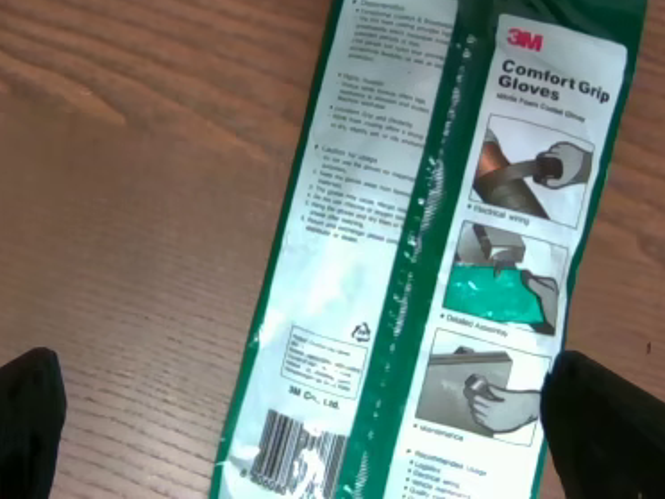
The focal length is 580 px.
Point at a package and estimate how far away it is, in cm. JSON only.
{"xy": [485, 27], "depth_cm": 25.6}
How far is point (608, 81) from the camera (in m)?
0.255
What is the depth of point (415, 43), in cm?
25.6
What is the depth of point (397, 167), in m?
0.251
